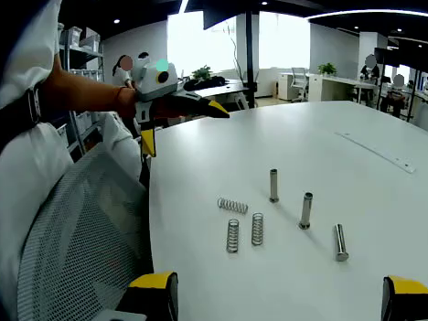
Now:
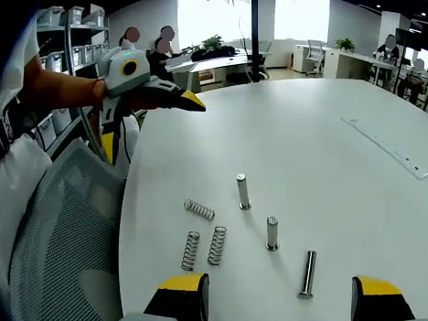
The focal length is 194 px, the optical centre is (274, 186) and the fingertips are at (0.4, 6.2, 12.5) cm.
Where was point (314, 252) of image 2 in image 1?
[341, 225]
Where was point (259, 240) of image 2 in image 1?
[291, 222]
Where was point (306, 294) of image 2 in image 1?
[343, 253]
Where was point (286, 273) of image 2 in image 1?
[320, 246]
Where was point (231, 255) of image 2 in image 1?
[270, 236]
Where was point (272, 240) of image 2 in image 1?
[305, 218]
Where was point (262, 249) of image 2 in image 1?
[295, 229]
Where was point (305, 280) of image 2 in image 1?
[339, 244]
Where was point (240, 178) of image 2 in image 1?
[273, 169]
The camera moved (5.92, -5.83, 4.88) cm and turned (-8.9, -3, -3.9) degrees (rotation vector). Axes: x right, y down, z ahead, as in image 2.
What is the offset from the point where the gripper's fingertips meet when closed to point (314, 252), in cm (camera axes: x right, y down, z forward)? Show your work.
Same point in image 1: (341, 225)
Lens distortion: small
Corrected for the turn = (341, 225) rotated by (8.9, 3, 3.9) degrees = (349, 200)
Shift in y = 200 - 252 = -52 px
Pixels from centre = 200 - 186 = 14 px
Depth = (focal length * move down - pixels from centre * move ahead) / shift = (194 * (-5.83) - 14 * 4.88) / (-52) = (-1131.02 - 68.32) / (-52) = -1199.34 / (-52) = 23.1 cm
Right of the camera ~ 5.0 cm
Down from the camera ~ 8.3 cm
Offset = (right, down, depth) - fingertips = (5.0, 8.3, 23.1) - (0.4, 6.2, 12.5) = (4.6, 2.1, 10.6) cm
Is that point where the fingertips would close? no
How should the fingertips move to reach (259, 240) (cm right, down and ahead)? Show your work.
Same point in image 1: (291, 222)
Lens distortion: small
Corrected for the turn = (291, 222) rotated by (8.9, 3, 3.9) degrees = (299, 193)
Shift in y = 193 - 240 = -47 px
Pixels from centre = 193 - 186 = 7 px
Depth = (focal length * move down - pixels from centre * move ahead) / shift = (194 * (-5.83) - 7 * 4.88) / (-47) = (-1131.02 - 34.16) / (-47) = -1165.18 / (-47) = 24.8 cm
Right of the camera ~ -2.0 cm
Down from the camera ~ 7.0 cm
Offset = (right, down, depth) - fingertips = (-2.0, 7.0, 24.8) - (0.4, 6.2, 12.5) = (-2.4, 0.8, 12.3) cm
Is that point where the fingertips would close? no
